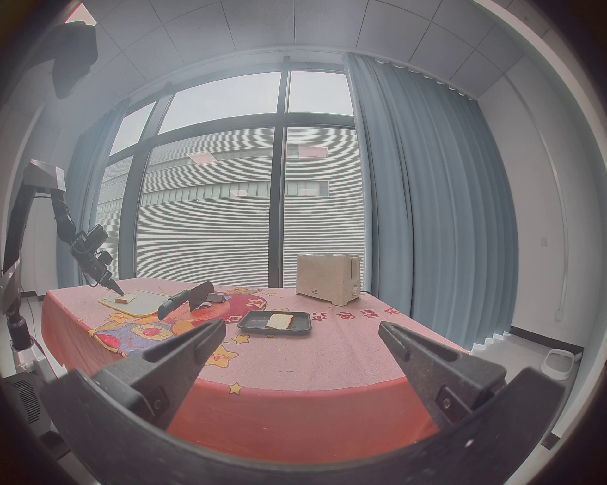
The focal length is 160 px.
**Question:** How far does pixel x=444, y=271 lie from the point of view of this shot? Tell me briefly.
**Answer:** 921 mm, roughly.

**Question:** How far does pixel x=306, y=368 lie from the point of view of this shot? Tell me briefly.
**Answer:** 218 mm, roughly.

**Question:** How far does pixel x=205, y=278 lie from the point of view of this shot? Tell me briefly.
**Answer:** 1133 mm, roughly.

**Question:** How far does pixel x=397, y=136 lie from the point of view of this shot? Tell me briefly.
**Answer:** 924 mm, roughly.

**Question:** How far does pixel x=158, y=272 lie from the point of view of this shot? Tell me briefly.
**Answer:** 1134 mm, roughly.

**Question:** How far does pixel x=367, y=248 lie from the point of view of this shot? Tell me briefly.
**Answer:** 941 mm, roughly.

